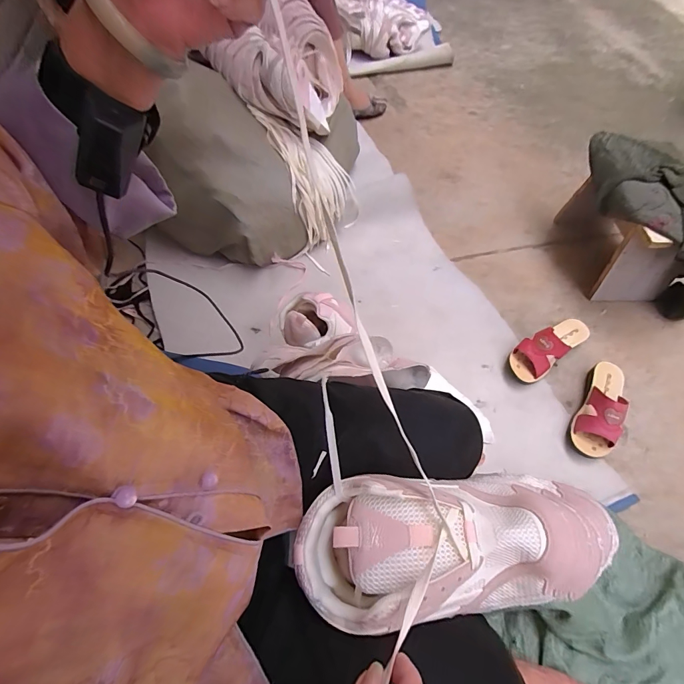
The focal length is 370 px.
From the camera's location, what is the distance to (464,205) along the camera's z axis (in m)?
1.164

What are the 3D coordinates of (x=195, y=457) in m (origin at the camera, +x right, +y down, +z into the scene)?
(-0.089, 0.070, 0.226)

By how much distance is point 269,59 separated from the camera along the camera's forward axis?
2.814ft

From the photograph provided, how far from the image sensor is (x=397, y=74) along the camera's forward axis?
1.506m

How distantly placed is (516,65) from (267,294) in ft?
4.887

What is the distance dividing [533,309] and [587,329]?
12.4 cm

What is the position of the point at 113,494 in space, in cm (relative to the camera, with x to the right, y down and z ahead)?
(-11.5, 7.6, 18.6)

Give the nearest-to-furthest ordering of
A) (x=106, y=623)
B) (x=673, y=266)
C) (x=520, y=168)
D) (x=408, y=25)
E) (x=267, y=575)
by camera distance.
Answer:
(x=106, y=623), (x=267, y=575), (x=673, y=266), (x=520, y=168), (x=408, y=25)

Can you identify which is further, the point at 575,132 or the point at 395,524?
the point at 575,132

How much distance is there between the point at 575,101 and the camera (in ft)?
4.527

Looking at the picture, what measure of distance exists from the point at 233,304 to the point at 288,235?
0.228 meters

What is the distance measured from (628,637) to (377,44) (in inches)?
74.71

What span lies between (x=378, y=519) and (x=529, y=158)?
4.428 feet

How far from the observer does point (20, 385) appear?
16.6cm

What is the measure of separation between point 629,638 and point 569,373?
495 millimetres

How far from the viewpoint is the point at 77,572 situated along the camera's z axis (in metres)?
0.174

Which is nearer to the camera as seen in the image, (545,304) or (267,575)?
(267,575)

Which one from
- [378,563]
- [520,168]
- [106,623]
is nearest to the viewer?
[106,623]

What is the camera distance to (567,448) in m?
0.763

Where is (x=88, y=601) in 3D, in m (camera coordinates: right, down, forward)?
(-0.120, 0.122, 0.175)

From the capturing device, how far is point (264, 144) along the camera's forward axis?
3.057ft

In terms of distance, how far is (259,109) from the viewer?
3.083 ft

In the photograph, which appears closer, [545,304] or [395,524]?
[395,524]
